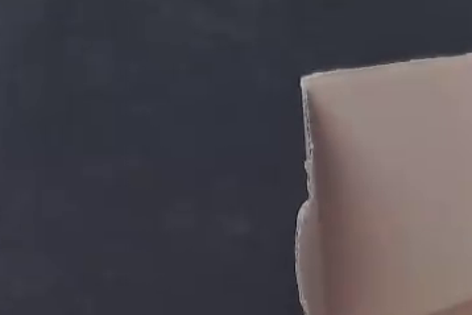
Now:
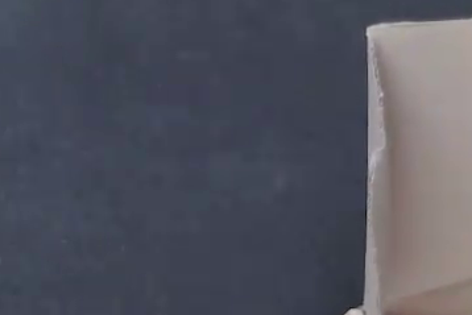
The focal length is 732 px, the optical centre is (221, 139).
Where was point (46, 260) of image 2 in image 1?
[10, 313]
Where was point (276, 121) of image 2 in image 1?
[230, 168]
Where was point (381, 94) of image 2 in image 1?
[311, 145]
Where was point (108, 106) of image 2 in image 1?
[65, 160]
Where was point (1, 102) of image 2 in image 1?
out of view
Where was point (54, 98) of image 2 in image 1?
[13, 154]
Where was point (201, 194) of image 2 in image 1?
[158, 243]
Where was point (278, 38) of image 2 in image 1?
[232, 84]
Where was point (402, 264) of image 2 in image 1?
[350, 307]
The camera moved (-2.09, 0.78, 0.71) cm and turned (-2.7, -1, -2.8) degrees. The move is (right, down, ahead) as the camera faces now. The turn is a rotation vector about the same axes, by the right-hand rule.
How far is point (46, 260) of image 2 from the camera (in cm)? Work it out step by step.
Match in image 1: (10, 313)
Lens distortion: too large to triangulate
Depth by eye ~ 40.1 cm
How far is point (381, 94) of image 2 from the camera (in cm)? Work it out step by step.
Match in image 1: (311, 145)
Lens distortion: small
Without the rotation = (311, 145) rotated by (2.7, 1, 2.8) degrees = (324, 115)
Disparity in x = 324 - 381 = -57 px
Pixels from centre = 324 - 221 = 103 px
Depth = (focal length * move right - pixels from centre * move ahead) / disparity = (732 * (-2.09) - 103 * 0.71) / (-57) = (-1529.88 - 73.13) / (-57) = -1603.01 / (-57) = 28.1 cm
